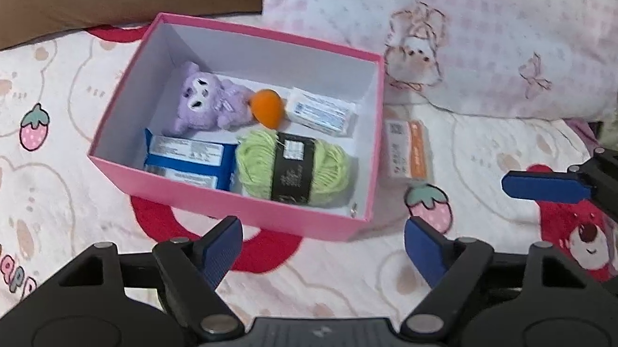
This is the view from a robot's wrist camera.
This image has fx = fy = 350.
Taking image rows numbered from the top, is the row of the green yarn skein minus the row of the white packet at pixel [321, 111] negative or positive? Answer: Positive.
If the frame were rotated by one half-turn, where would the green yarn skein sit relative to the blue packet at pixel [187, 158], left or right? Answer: Left.
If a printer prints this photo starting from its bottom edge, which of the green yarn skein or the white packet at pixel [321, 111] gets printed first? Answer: The green yarn skein.
